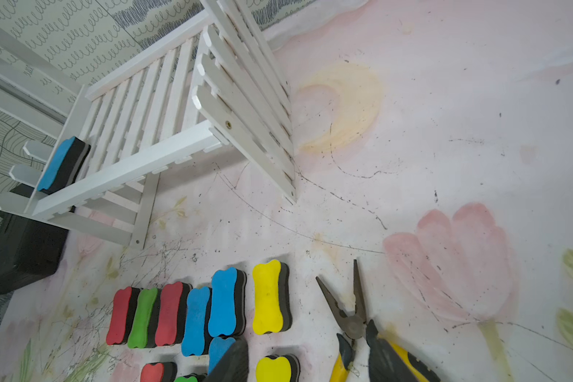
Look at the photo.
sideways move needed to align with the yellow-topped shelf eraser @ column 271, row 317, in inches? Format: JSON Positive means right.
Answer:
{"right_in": -1.4}
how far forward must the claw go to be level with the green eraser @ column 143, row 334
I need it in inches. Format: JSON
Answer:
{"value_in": 6.1}
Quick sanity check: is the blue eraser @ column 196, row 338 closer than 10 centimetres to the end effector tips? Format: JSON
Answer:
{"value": false}
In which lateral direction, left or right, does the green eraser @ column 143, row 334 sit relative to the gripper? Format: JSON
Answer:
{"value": "left"}
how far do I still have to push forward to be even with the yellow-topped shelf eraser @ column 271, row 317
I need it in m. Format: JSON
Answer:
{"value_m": 0.119}
